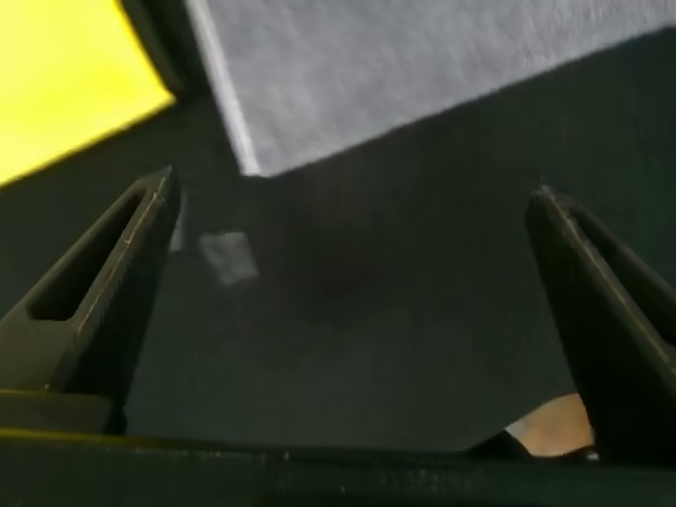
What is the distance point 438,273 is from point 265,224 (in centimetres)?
9.4

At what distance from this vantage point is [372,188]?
0.22 metres

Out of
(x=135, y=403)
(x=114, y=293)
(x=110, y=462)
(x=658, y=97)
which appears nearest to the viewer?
(x=110, y=462)

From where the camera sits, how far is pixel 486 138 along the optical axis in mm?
232

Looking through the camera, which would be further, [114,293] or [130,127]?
[130,127]

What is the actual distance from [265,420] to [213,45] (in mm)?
181

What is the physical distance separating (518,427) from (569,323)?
0.669ft

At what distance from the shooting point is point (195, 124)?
0.20m

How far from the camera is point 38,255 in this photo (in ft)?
0.62

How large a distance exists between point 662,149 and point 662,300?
22.0 cm

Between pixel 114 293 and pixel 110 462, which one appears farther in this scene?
pixel 114 293

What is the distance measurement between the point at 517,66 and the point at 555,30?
25mm

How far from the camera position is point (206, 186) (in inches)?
7.97

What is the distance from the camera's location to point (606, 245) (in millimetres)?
98

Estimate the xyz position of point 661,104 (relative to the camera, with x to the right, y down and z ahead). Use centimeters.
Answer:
(17.3, -8.0, 25.4)

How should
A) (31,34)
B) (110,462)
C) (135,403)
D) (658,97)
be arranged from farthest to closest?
(658,97)
(135,403)
(31,34)
(110,462)

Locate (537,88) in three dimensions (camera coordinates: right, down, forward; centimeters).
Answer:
(9.9, -8.3, 23.4)

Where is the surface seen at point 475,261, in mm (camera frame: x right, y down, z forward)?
(72, 4, 246)

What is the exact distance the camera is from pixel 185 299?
0.692ft

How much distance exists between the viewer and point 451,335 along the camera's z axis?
0.828ft

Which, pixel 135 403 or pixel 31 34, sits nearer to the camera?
pixel 31 34

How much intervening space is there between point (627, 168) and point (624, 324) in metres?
0.21

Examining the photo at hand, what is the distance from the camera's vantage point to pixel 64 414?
5.9cm
